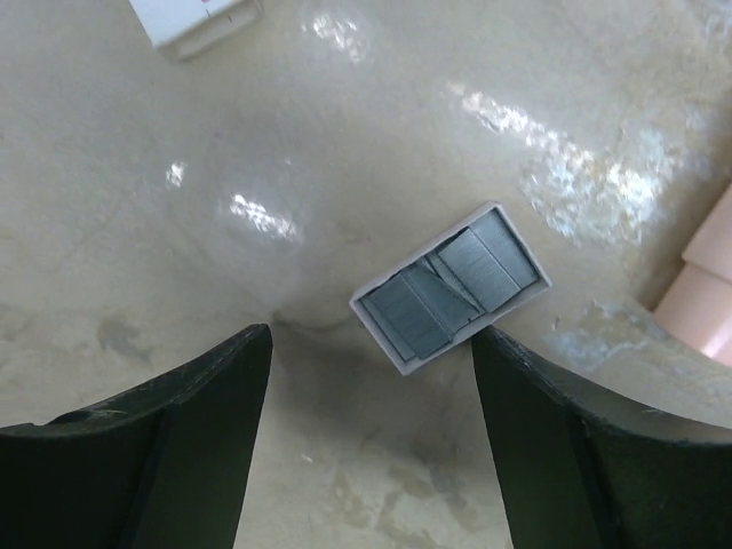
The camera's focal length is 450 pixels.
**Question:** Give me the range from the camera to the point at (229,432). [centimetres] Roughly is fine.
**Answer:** About 11 cm.

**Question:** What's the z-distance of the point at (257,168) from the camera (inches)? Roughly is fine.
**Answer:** About 6 in.

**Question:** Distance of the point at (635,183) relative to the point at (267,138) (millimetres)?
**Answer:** About 114 mm.

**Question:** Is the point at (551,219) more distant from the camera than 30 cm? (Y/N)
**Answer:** N.

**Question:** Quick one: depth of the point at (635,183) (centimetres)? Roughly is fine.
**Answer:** About 14 cm.

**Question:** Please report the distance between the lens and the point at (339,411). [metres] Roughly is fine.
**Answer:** About 0.16 m.

